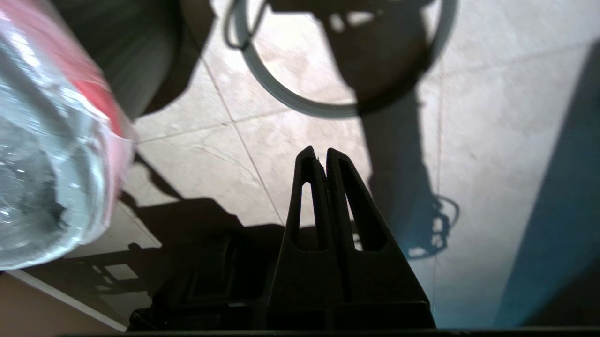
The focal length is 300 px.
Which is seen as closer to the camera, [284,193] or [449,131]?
[449,131]

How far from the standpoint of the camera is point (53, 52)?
0.140m

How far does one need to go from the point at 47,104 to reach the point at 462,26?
1.358 feet

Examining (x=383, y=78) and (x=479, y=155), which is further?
(x=479, y=155)

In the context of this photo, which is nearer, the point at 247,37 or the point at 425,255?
the point at 247,37

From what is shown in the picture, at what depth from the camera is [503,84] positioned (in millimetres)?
410

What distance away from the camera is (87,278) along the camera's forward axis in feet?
2.685

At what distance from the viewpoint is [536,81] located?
0.406 metres

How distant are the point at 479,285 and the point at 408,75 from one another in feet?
2.104

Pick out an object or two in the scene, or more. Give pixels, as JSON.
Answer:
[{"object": "hoop", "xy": [290, 95]}]

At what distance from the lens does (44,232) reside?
0.212 metres

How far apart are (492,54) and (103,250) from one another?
87.1cm

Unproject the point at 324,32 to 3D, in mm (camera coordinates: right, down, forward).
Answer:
(30, -172, 377)

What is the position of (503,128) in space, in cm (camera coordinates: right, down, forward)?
(31.1, -6.2, 45.8)

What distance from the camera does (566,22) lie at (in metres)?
0.356

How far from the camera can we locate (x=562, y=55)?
1.254ft

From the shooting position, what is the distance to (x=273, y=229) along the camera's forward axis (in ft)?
2.107

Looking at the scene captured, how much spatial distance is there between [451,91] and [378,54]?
119mm
